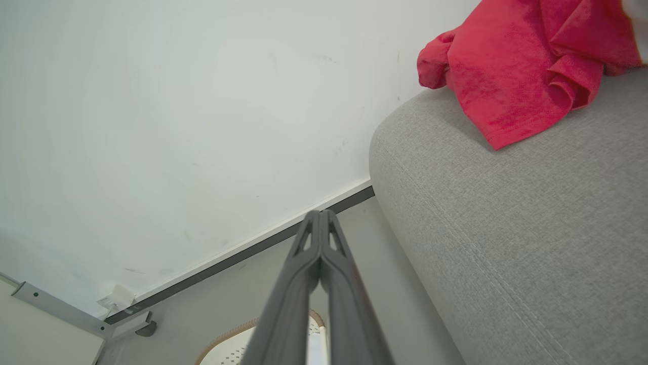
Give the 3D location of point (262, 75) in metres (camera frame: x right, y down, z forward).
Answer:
(-0.140, -0.299, 0.580)

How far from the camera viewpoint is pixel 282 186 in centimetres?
76.0

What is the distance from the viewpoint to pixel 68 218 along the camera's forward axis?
28.36 inches

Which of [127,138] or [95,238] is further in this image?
[95,238]

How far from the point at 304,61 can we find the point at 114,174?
597 mm

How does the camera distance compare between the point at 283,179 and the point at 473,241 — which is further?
the point at 283,179

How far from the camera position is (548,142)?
20.3 centimetres

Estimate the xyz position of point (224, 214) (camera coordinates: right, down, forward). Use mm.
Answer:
(-315, 41, 790)

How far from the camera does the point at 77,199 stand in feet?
2.27

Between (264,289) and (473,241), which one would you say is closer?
(473,241)

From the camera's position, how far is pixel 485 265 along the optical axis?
19.6cm

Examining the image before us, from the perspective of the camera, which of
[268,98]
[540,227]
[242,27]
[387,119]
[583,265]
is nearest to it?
[583,265]

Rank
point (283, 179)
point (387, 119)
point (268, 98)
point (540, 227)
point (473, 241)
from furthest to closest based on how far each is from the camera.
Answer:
point (283, 179) > point (268, 98) > point (387, 119) > point (473, 241) > point (540, 227)

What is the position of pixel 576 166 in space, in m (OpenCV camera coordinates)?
(0.195, -0.027, 0.178)

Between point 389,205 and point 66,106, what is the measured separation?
0.77 metres

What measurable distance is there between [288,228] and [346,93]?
468 millimetres

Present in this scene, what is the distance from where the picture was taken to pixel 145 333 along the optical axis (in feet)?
2.75

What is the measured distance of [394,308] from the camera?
0.54 metres

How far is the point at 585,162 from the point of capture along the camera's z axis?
0.17 m

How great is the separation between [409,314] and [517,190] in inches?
15.88

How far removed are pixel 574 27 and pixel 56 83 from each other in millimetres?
892

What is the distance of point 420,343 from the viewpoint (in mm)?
469

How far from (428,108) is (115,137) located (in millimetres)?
730
